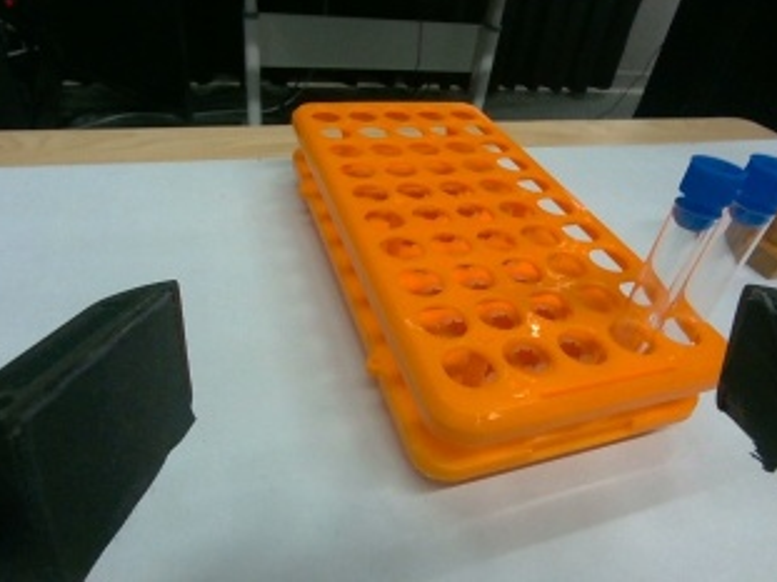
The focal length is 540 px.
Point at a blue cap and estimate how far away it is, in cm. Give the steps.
Location: (713, 178)
Edges: (690, 229), (721, 161)
Span in the image = √((721 - 690)² + (229 - 161)²) = 75 px
True span ≈ 2.2 cm
Distance = focal length · true span / span in the image = 540 · 2.2 / 75 = 15.8 cm
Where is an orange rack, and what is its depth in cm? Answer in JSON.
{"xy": [488, 273], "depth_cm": 22.3}
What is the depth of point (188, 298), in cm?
25.6
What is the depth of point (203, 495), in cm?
18.2
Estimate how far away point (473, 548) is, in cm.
18.1
